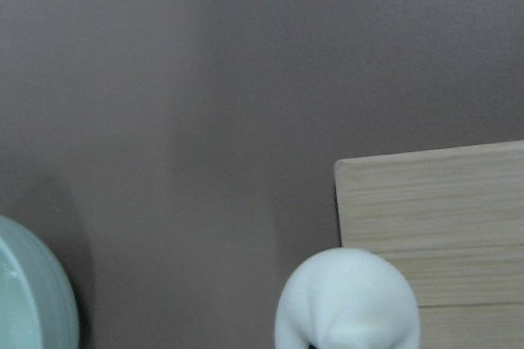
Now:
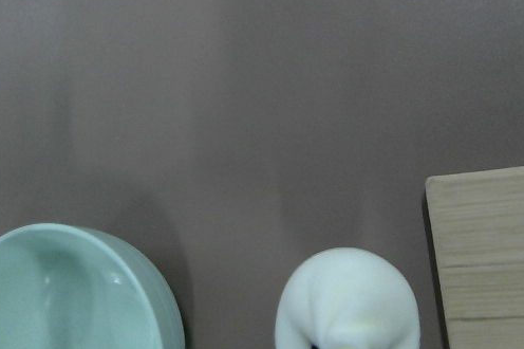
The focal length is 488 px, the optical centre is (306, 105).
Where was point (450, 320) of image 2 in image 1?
hidden
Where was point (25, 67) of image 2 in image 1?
out of view
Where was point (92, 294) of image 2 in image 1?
out of view
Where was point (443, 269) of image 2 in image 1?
hidden
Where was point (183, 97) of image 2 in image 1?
[92, 74]
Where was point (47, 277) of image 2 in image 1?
out of view
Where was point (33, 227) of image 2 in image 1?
out of view
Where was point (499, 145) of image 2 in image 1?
[413, 129]
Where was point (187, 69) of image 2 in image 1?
[98, 44]
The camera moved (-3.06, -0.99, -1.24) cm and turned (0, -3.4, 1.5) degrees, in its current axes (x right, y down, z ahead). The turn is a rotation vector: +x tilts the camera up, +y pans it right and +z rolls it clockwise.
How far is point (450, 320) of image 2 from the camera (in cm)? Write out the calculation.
In image 1: hidden, so can't triangulate
Depth ≈ 22.4 cm
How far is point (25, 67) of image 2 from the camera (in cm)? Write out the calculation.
In image 1: out of view, so can't triangulate
Depth ≈ 33.6 cm
